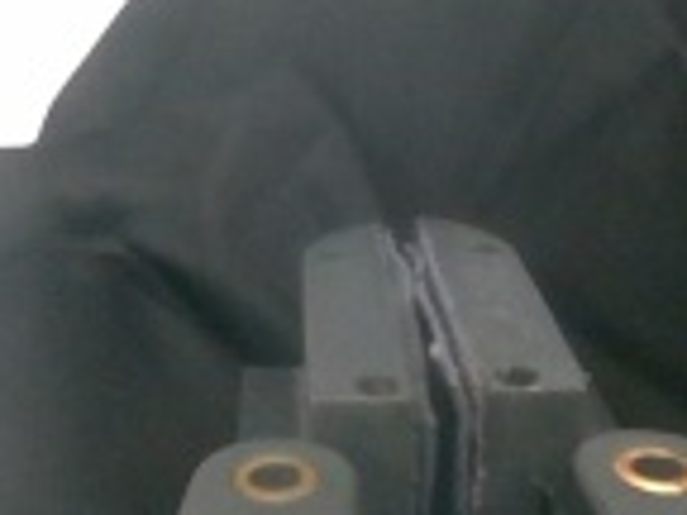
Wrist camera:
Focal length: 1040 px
In this image, the depth of pixel column 431, row 135 is roughly 17 centimeters.
Of the dark folds at column 632, row 107 and pixel column 245, row 469, the one farther from the camera is the dark folds at column 632, row 107.
By my estimate, pixel column 150, row 169 is 17 centimeters from the camera.
The estimated depth of pixel column 655, row 364 from the camera is 14 centimeters.
The depth at pixel column 35, row 121 is 17 centimeters.
